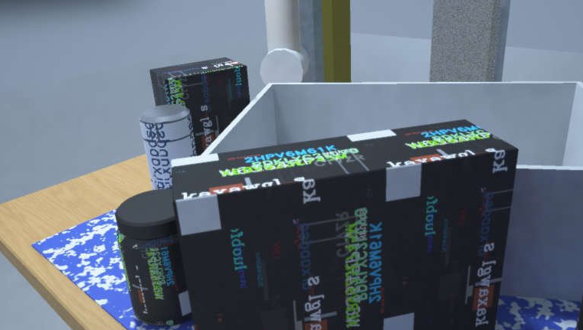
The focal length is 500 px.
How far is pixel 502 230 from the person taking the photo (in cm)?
33.9

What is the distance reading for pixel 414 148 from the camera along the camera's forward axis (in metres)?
0.33

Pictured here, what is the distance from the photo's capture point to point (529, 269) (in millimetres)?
417

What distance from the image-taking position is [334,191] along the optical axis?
0.978 feet

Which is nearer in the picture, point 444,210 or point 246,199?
point 246,199

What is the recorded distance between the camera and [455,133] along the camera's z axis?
0.35 meters

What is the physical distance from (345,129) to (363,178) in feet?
1.23

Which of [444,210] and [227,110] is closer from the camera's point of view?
[444,210]

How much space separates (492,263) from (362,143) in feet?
0.41

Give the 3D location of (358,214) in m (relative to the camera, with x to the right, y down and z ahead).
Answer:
(0.041, 0.030, 0.308)

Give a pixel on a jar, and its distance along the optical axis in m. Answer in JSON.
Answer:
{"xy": [152, 259], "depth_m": 0.387}

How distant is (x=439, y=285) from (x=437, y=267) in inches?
0.60

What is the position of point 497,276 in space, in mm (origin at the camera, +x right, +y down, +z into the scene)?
(146, 79, 355)

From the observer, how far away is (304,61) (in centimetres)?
87.3

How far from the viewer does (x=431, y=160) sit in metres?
0.31

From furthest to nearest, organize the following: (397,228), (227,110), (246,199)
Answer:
(227,110)
(397,228)
(246,199)

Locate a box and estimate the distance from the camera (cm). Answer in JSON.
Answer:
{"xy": [348, 240], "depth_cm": 31.4}

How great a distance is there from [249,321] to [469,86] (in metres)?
0.43

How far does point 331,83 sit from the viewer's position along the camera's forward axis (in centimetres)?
64.8
